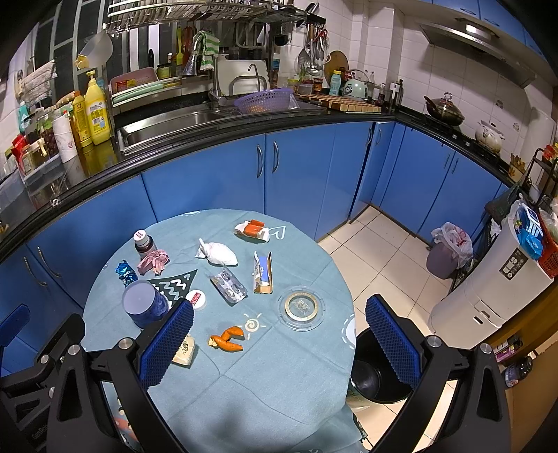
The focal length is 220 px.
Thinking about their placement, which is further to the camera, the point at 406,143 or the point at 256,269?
the point at 406,143

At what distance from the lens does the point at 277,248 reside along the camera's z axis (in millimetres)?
461

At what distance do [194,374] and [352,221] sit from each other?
1.45 meters

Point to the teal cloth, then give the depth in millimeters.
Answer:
(279,369), 282 millimeters

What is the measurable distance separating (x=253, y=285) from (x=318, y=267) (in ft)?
0.45

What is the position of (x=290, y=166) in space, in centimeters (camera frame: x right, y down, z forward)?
(4.4, -25.7, 75.1)

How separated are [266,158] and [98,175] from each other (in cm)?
49.5

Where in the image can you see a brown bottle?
(145, 242)

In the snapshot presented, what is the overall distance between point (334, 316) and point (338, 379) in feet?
0.38

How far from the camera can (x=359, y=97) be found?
119.0 cm

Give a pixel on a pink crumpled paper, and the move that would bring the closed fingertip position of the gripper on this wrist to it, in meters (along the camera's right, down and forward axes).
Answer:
(153, 261), offset (-0.256, 0.014, 0.255)

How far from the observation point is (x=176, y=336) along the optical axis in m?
0.09

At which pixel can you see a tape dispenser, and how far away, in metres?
(253, 230), 0.455 metres

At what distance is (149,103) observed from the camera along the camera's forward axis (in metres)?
0.68

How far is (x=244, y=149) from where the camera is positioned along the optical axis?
577 millimetres

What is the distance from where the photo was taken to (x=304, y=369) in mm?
283

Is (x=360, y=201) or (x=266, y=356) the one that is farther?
(x=360, y=201)

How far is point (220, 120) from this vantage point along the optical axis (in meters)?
0.54

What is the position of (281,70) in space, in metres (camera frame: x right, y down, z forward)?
(0.015, -0.970, 0.973)

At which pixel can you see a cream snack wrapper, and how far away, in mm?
[185,352], 266 mm

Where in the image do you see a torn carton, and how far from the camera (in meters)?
[263,274], 0.405 meters

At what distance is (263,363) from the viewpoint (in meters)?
0.29

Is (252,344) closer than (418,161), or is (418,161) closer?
(252,344)
